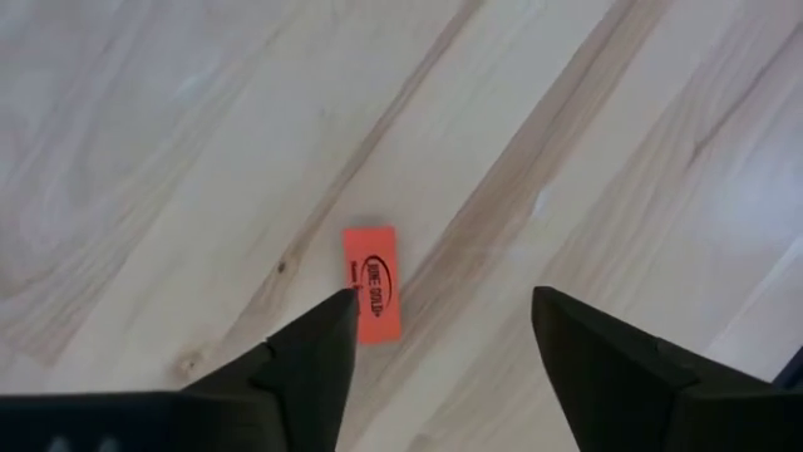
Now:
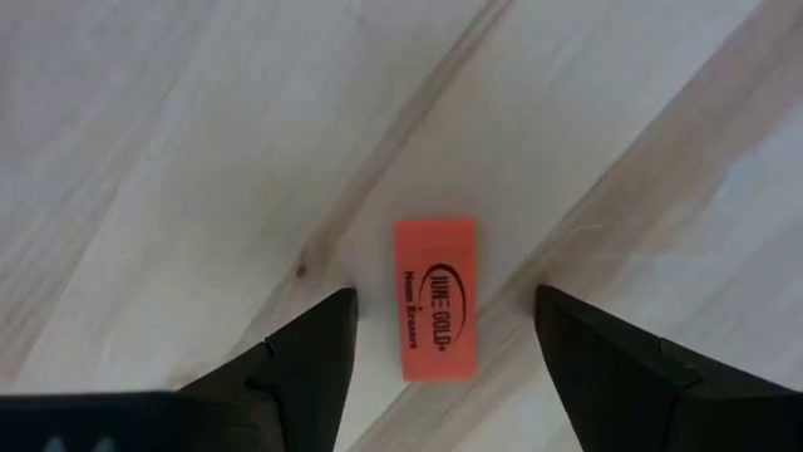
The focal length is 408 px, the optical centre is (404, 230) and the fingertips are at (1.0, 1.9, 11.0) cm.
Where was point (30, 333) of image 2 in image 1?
[72, 327]
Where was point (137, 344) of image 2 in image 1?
[155, 329]
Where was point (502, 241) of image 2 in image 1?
[412, 240]
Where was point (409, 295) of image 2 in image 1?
[354, 277]
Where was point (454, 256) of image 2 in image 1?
[382, 250]
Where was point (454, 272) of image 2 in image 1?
[382, 261]
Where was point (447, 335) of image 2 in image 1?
[380, 305]
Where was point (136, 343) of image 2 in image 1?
[154, 328]
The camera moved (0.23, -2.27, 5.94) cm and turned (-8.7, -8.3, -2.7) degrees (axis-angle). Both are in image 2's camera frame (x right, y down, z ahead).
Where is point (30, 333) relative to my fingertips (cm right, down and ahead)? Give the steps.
In image 1: (72, 327)
Lens distortion: small
With the camera's turn undone = (72, 327) rotated by (8.7, 8.3, 2.7) degrees = (163, 245)
Disparity in x = 163 - 30 = 133 px
Pixels from centre = 163 - 404 = -241 px
Depth = (focal length × move right - pixels from centre × move ahead) / disparity = (408 × 0.23 - (-241) × 5.94) / 133 = (93.84 - (-1431.54)) / 133 = 1525.38 / 133 = 11.5 cm
Right of the camera ≈ -10.7 cm
Down from the camera ≈ 2.9 cm
From the fingertips = (right, down, depth) - fingertips = (-10.7, 2.9, 11.5) - (1.0, 1.9, 11.0) = (-11.7, 1.0, 0.5) cm
Between the fingers? no
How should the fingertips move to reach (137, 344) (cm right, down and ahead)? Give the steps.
In image 1: (155, 329)
Lens distortion: small
With the camera's turn undone = (155, 329) rotated by (8.7, 8.3, 2.7) degrees = (232, 251)
Disparity in x = 232 - 137 = 95 px
Pixels from centre = 232 - 404 = -172 px
Depth = (focal length × move right - pixels from centre × move ahead) / disparity = (408 × 0.23 - (-172) × 5.94) / 95 = (93.84 - (-1021.68)) / 95 = 1115.52 / 95 = 11.7 cm
Right of the camera = (x - centre x) × depth / focal length = (137 - 404) × 11.7 / 408 = -7.7 cm
Down from the camera = (y - centre y) × depth / focal length = (344 - 230) × 11.7 / 408 = 3.3 cm
From the fingertips = (right, down, depth) - fingertips = (-7.7, 3.3, 11.7) - (1.0, 1.9, 11.0) = (-8.7, 1.4, 0.7) cm
Between the fingers? no
